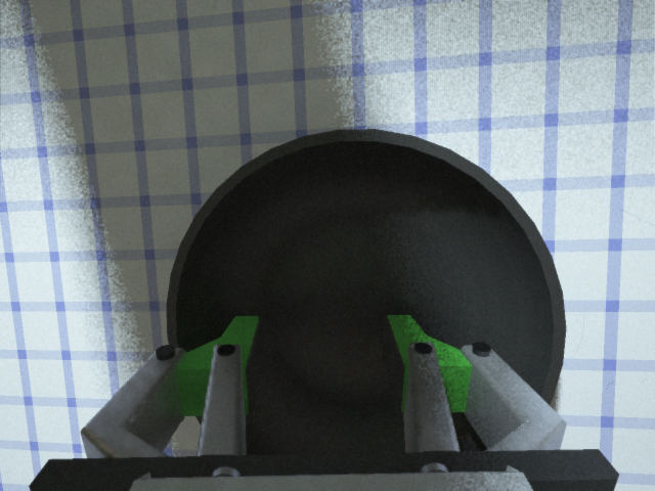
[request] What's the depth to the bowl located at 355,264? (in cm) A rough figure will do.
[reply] 13 cm
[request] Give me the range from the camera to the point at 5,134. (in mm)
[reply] 143 mm
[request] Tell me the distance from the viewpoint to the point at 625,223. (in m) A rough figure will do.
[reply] 0.12 m
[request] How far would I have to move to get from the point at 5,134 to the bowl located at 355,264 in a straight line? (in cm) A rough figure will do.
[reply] 14 cm
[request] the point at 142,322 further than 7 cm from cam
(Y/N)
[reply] Y
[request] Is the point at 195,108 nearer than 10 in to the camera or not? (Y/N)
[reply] Y
